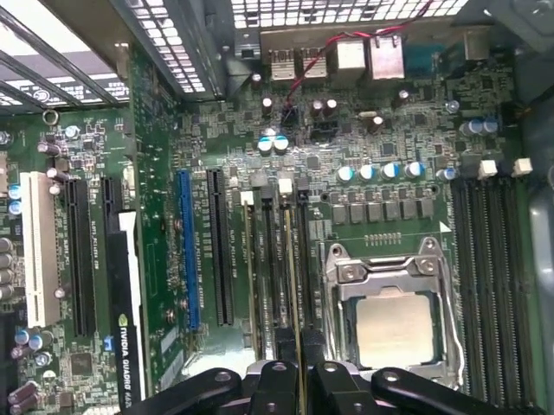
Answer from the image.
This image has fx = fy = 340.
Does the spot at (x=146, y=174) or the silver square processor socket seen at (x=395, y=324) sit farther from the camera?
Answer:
the silver square processor socket seen at (x=395, y=324)
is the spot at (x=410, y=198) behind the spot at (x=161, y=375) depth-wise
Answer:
yes
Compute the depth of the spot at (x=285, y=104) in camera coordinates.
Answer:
204 mm
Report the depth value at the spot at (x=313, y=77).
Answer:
191 mm
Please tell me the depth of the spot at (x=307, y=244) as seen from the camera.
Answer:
201 mm
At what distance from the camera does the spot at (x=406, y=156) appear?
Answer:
206 mm
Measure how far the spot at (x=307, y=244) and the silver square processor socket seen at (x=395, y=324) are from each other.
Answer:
67 mm
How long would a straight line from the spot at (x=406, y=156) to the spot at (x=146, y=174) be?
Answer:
148 mm
